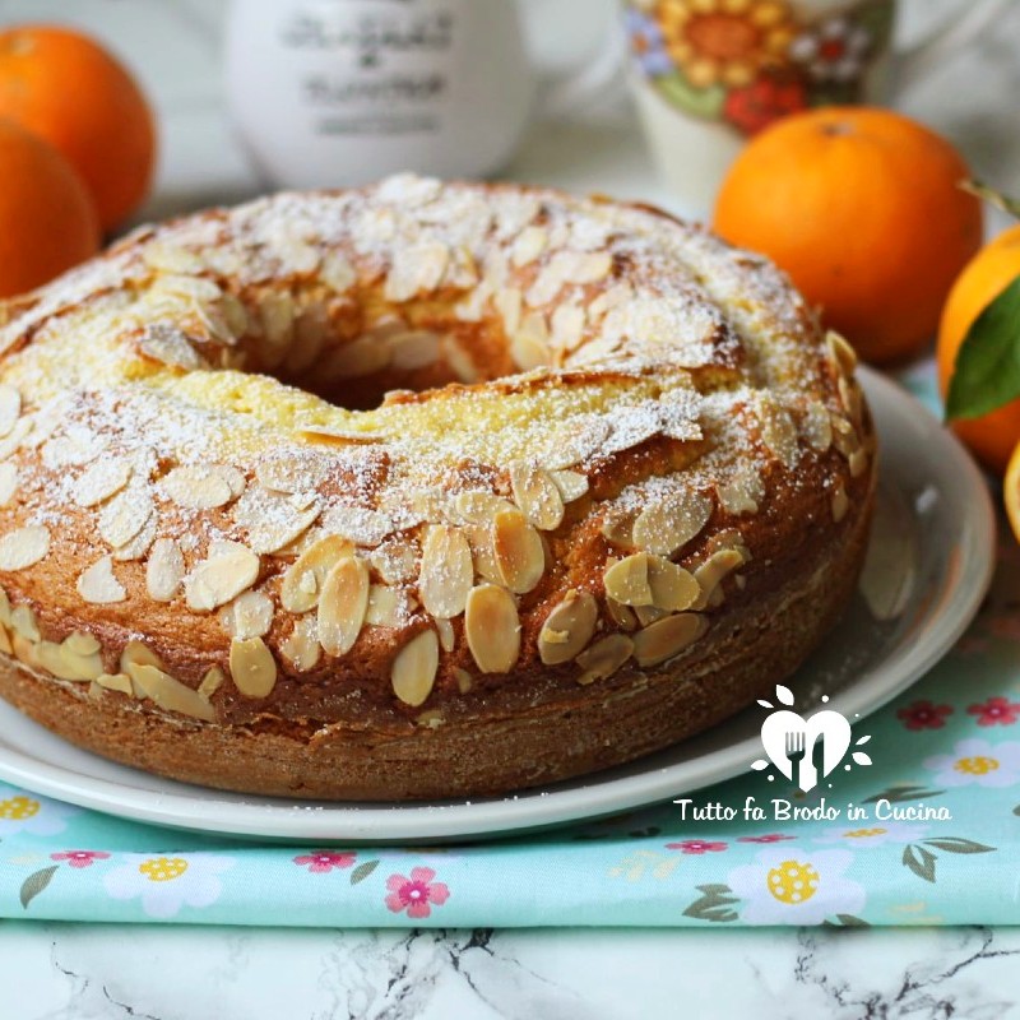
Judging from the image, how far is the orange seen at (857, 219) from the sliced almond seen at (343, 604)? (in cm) 25.6 cm.
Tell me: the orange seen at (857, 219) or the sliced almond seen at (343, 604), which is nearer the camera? The sliced almond.
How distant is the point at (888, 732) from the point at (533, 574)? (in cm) 10.0 cm.
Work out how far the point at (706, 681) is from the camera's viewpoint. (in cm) 51.3 cm.
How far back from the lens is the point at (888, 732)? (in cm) 53.5 cm.
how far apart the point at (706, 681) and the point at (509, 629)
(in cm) 5.2 cm.
